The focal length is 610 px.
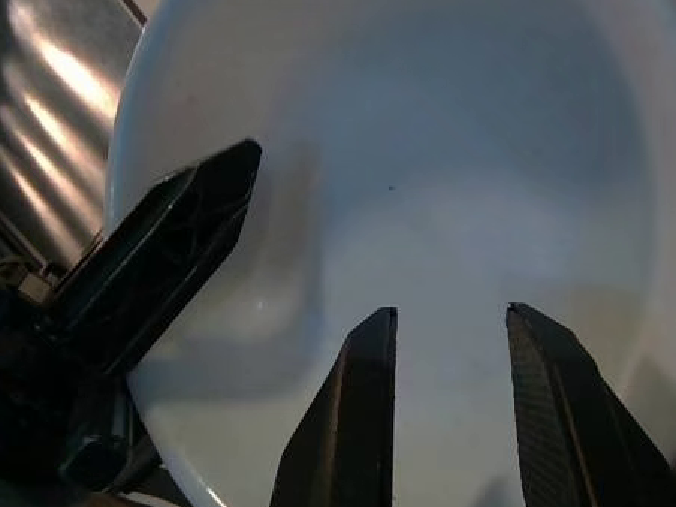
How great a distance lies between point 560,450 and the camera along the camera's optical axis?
0.07 metres

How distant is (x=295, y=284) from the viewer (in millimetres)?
191

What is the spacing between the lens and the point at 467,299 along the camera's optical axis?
14.4 centimetres

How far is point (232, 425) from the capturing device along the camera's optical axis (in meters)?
0.18

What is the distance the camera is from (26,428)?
0.17m

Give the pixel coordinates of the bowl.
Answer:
[435,150]

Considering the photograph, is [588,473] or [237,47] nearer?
[588,473]

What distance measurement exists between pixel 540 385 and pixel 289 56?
0.415ft

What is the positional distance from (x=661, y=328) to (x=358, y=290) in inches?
3.26

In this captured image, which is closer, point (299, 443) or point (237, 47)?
point (299, 443)

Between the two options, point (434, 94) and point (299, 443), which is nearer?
point (299, 443)

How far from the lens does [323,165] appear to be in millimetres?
184

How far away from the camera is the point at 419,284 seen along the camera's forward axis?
156mm

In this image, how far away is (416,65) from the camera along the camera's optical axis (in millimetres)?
153

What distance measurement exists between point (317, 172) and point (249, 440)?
0.08 m

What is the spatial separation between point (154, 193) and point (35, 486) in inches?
3.32

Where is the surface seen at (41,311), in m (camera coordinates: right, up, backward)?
(-0.080, -0.016, -0.171)

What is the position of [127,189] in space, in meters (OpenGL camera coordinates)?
(-0.061, 0.019, -0.183)
